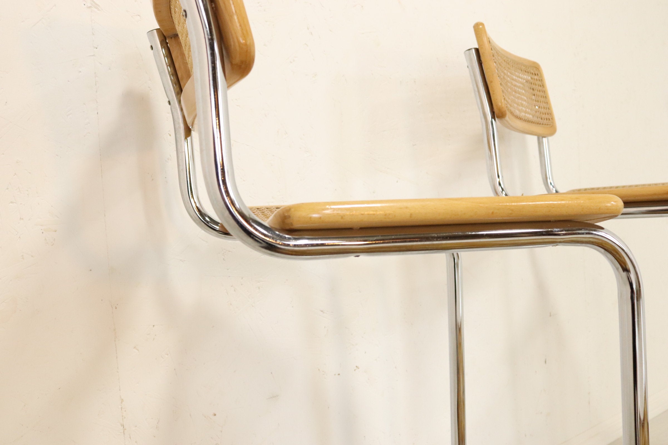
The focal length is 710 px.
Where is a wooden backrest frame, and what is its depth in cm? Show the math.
Location: (516, 89)
Opposite edges: (474, 24), (546, 135)
Apparent span = sqrt((546 - 474)**2 + (135 - 24)**2) = 132 px
Actual span ~ 26.2 cm
Depth = focal length * actual span / apparent span = 710 * 26.2 / 132 = 140.9 cm
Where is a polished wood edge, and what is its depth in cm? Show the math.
Location: (443, 210)
Opposite edges: (270, 218), (623, 205)
Apparent span = sqrt((623 - 270)**2 + (218 - 205)**2) = 353 px
Actual span ~ 34.2 cm
Depth = focal length * actual span / apparent span = 710 * 34.2 / 353 = 68.8 cm
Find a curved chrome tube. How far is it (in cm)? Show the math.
Location: (180, 137)
Opposite edges: (154, 29), (206, 231)
Apparent span = sqrt((206 - 154)**2 + (231 - 29)**2) = 209 px
Actual span ~ 29.2 cm
Depth = focal length * actual span / apparent span = 710 * 29.2 / 209 = 99.2 cm
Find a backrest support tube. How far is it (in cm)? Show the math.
Location: (486, 120)
Opposite edges: (471, 48), (501, 195)
Apparent span = sqrt((501 - 471)**2 + (195 - 48)**2) = 150 px
Actual span ~ 27.9 cm
Depth = focal length * actual span / apparent span = 710 * 27.9 / 150 = 132.1 cm
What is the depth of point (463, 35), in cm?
158.3
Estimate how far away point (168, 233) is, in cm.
115.2
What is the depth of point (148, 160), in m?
1.14
